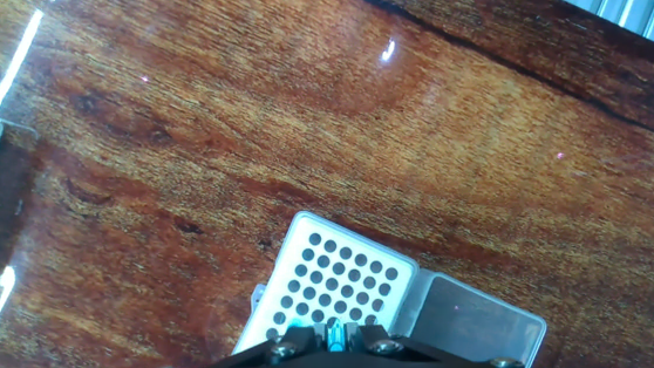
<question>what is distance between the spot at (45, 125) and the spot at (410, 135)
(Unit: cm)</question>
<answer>26.6</answer>
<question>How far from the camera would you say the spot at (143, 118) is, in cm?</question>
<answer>39.3</answer>
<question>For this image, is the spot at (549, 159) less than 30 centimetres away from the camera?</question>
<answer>no</answer>
